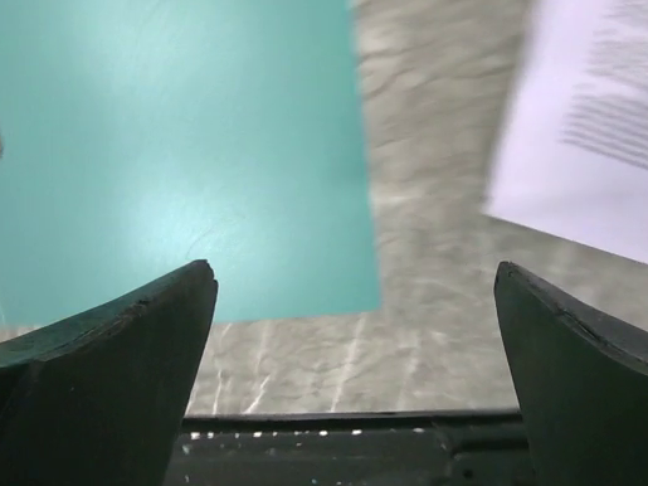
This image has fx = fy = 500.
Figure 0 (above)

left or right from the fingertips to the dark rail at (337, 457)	Left
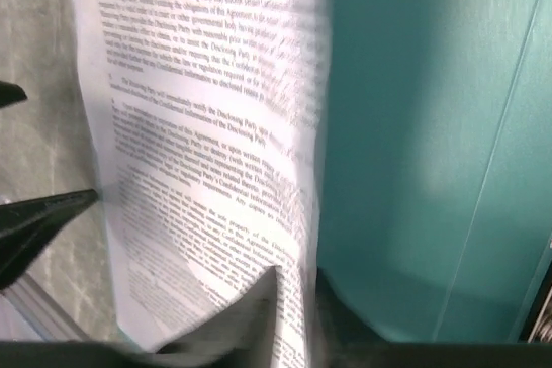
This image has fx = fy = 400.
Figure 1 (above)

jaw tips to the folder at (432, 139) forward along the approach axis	14mm
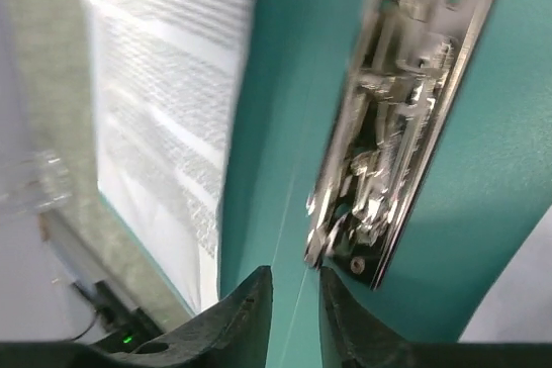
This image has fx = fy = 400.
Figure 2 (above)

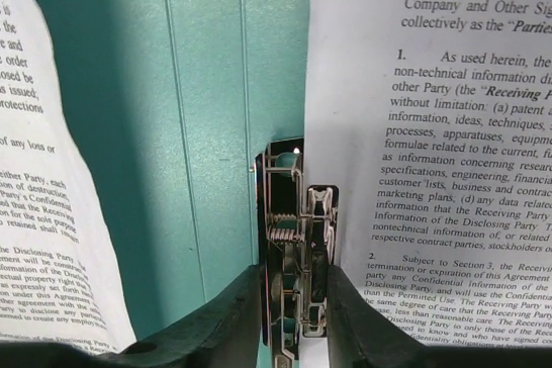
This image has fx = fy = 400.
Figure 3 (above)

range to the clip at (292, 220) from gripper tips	25mm
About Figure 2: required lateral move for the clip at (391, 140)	Right
